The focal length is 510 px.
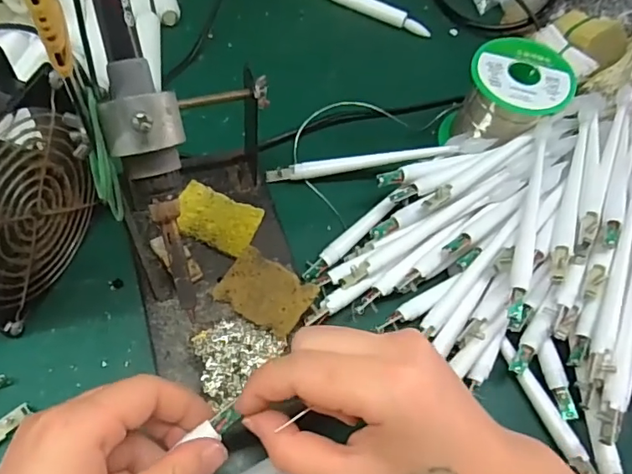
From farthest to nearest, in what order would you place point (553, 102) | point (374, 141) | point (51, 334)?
point (374, 141), point (553, 102), point (51, 334)

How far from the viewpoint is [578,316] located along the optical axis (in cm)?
32.3

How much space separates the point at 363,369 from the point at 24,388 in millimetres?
215

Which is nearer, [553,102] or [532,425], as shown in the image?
[532,425]

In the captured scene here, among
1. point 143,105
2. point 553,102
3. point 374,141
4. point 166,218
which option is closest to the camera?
point 143,105

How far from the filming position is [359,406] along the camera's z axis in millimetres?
190

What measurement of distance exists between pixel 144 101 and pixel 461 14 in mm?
388

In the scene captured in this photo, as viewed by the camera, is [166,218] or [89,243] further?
[89,243]

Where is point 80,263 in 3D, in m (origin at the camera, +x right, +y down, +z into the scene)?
(-0.157, 0.017, 0.327)

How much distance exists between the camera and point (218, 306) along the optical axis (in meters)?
0.31

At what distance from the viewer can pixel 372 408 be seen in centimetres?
18.9

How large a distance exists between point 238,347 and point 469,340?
0.447 feet

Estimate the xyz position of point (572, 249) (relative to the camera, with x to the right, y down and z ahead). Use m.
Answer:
(0.149, 0.009, 0.315)

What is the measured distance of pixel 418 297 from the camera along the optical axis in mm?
329

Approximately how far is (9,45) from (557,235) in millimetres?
389

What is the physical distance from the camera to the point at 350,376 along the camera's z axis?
0.19 m

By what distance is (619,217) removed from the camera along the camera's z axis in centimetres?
33.3

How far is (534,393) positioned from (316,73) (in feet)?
0.96

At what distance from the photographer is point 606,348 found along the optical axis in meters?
0.30

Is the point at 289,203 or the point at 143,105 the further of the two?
the point at 289,203

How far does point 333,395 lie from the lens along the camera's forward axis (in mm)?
193

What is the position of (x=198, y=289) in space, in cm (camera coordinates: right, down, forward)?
(-7.4, 3.3, 31.7)

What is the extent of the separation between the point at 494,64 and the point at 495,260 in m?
0.13
